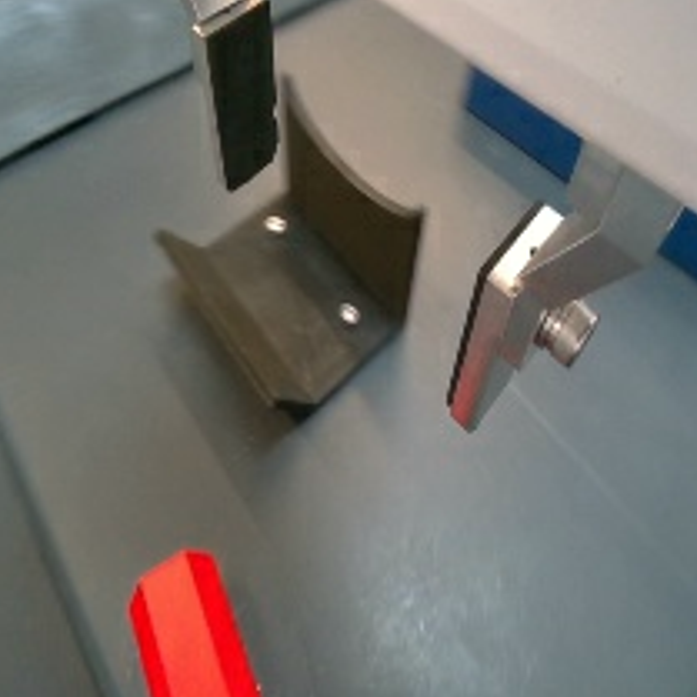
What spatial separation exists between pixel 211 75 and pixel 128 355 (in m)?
0.201

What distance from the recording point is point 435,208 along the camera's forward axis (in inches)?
15.13

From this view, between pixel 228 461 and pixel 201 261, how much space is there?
0.100m

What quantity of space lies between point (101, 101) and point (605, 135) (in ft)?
1.411

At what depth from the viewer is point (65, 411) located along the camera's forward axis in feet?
0.959

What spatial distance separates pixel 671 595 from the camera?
0.868ft

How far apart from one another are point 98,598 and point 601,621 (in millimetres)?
248

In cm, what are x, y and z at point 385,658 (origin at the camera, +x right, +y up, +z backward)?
(1.7, -11.0, -24.4)

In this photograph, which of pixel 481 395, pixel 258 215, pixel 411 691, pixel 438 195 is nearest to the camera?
pixel 481 395

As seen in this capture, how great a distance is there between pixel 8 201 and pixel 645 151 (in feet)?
1.371

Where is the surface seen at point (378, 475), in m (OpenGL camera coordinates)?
(0.016, -0.052, -0.286)

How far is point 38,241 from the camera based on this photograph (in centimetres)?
35.0

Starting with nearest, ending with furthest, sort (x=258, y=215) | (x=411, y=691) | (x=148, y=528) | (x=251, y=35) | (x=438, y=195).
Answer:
(x=251, y=35)
(x=411, y=691)
(x=148, y=528)
(x=258, y=215)
(x=438, y=195)

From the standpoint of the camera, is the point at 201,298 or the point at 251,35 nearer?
the point at 251,35

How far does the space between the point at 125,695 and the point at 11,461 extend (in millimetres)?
121

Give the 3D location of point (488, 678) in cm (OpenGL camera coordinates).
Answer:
(6.5, -11.6, -24.2)

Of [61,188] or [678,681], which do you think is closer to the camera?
[678,681]

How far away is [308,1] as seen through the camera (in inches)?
19.50

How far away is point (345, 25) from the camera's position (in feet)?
1.608

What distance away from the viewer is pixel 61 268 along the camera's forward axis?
0.340 m

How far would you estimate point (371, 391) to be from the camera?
0.310 meters

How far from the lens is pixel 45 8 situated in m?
0.389

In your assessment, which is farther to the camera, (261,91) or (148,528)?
(148,528)
